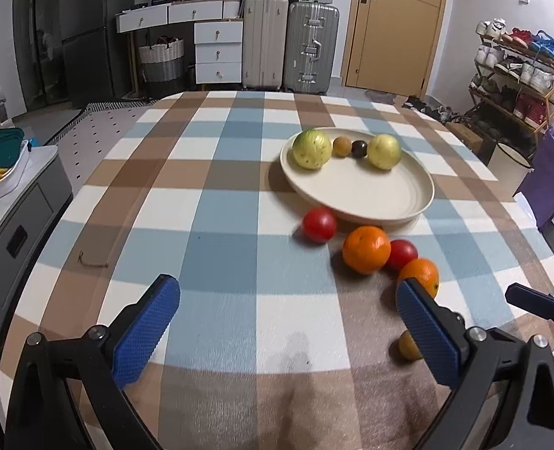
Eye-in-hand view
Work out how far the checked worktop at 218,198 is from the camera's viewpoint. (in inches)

Maybe 11.0 inches.

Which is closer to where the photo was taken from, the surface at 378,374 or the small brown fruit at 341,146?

It's the surface at 378,374.

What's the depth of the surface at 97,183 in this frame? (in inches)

The surface at 97,183 sits about 11.1 inches away.

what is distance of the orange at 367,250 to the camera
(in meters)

Looks like 0.199 meters.

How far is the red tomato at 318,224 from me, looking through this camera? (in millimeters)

Roughly 229 millimeters.

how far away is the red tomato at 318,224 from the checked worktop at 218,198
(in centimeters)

It's about 11.6 centimeters.

